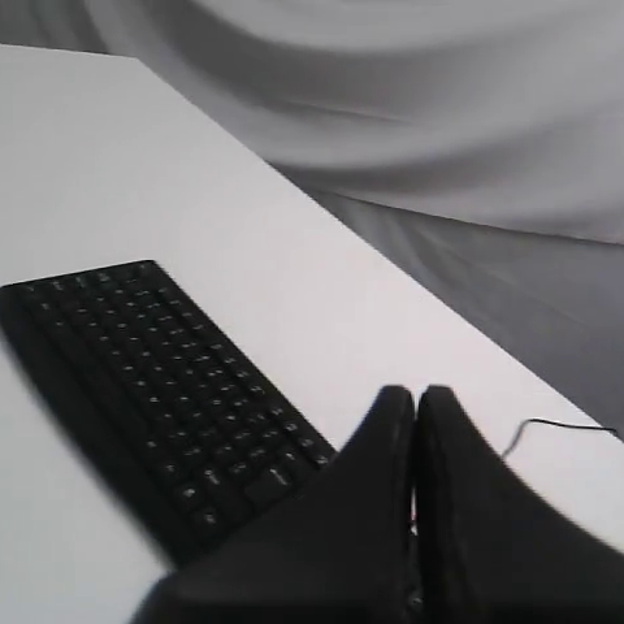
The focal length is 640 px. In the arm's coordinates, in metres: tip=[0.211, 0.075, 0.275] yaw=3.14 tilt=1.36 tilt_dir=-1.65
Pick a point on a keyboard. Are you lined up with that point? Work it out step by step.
Keyboard: pixel (148, 377)
Going straight down, the gripper lands: below the image
Gap right in the image ≈ -0.100 m
Gap up in the image ≈ 0.291 m
Image right, in the arm's axes = (cos(yaw), sin(yaw)) = (cos(3.14), sin(3.14)) = (-1.000, 0.002)
Image up, in the arm's axes = (-sin(yaw), cos(yaw)) = (-0.002, -1.000)
Move = gap right · image right + gap up · image up = -0.100 · (-1.000, 0.002) + 0.291 · (-0.002, -1.000) = (0.099, -0.291) m
Target = tip + move = (0.211, 0.075) + (0.099, -0.291) = (0.310, -0.216) m
Distance to move = √(0.099² + (-0.291)²) = 0.307 m
Lined up (within 0.02 m)? 0.307 ≥ 0.02, so no
